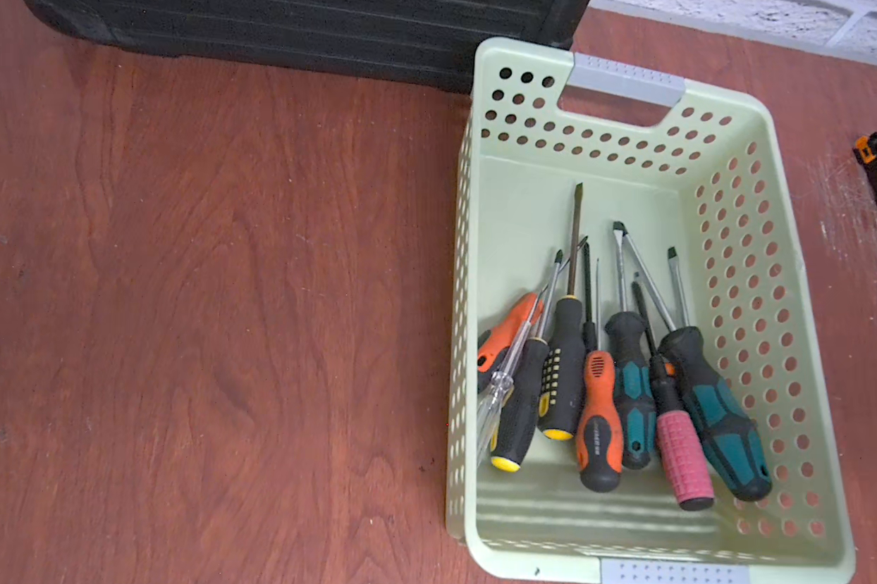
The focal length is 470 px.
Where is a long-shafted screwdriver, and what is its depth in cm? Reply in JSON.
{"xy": [560, 385], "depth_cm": 31.0}
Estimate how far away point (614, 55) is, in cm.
44.0
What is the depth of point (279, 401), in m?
0.298
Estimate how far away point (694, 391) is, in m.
0.312
